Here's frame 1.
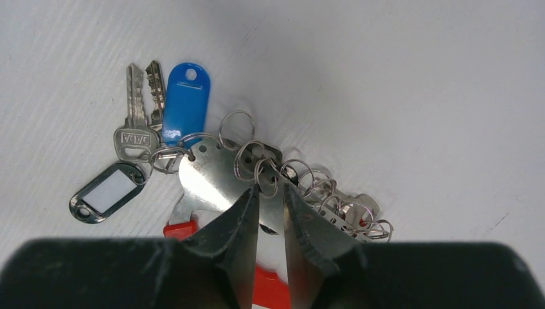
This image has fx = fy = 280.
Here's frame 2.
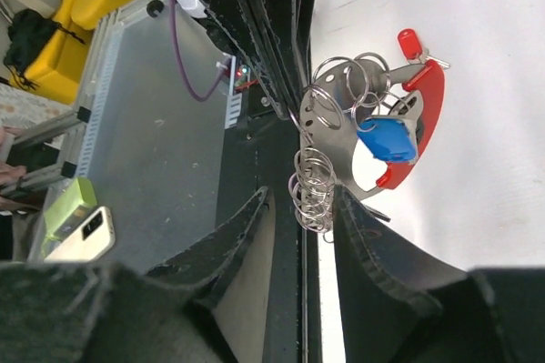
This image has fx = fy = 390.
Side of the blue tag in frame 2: right.
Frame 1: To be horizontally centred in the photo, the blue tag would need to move right.
